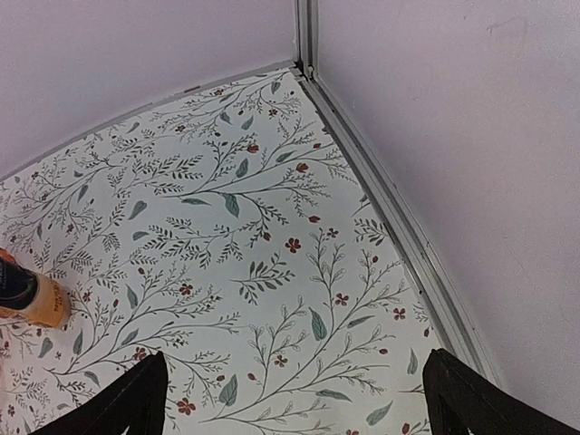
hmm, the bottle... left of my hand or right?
left
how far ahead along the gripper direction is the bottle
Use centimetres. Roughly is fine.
12
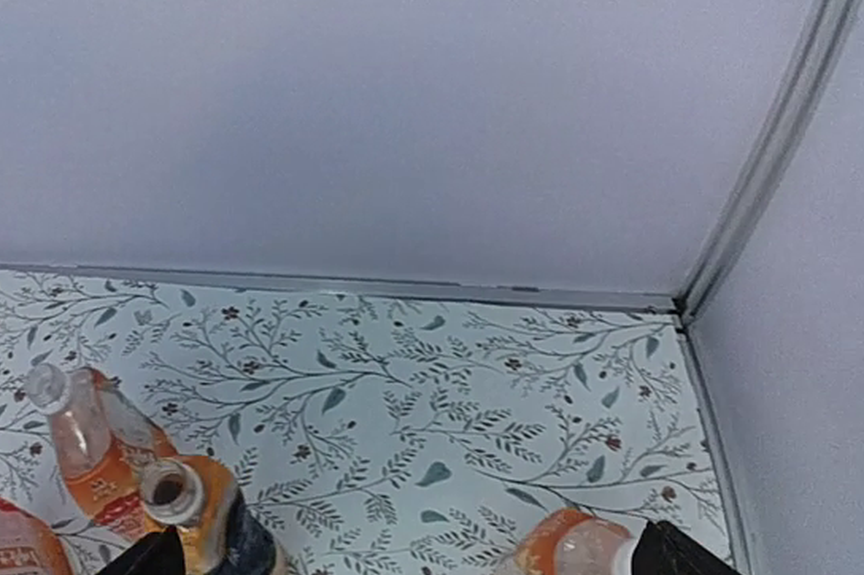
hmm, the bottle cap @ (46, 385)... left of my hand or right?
left
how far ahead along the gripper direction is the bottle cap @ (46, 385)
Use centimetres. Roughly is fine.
16
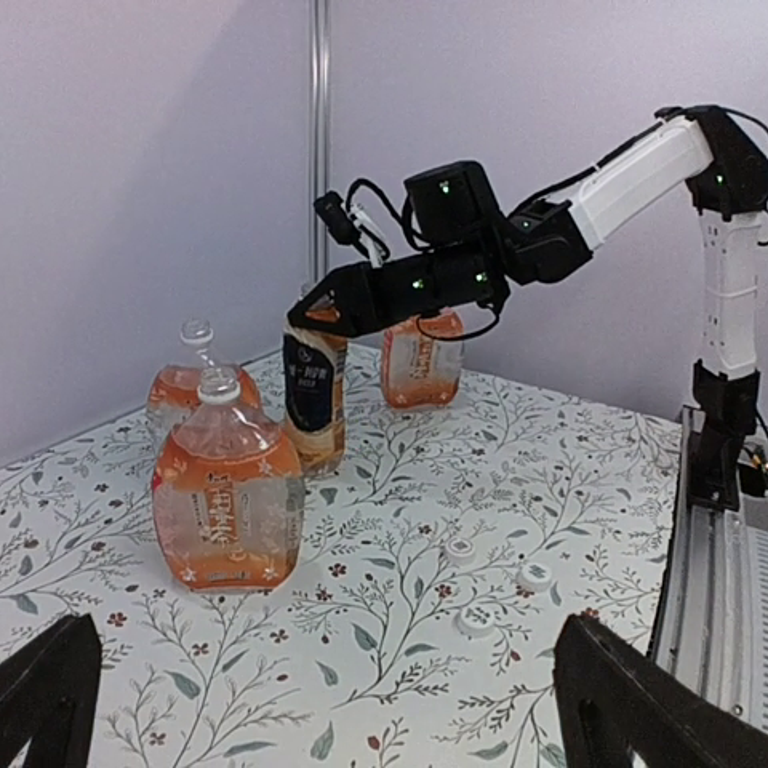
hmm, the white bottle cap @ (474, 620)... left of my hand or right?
right
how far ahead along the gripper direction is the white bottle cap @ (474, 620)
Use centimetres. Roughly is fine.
21
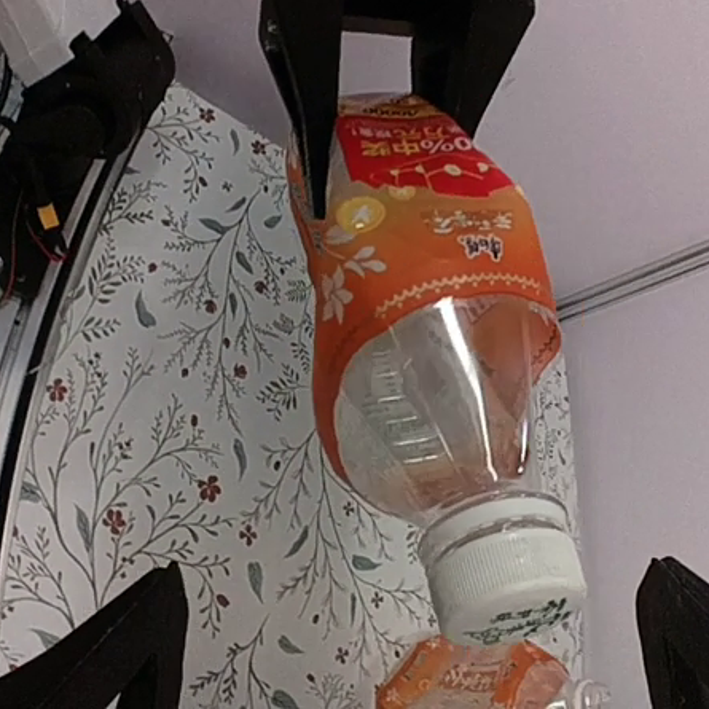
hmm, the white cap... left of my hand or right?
right
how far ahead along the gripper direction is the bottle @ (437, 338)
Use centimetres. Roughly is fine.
3
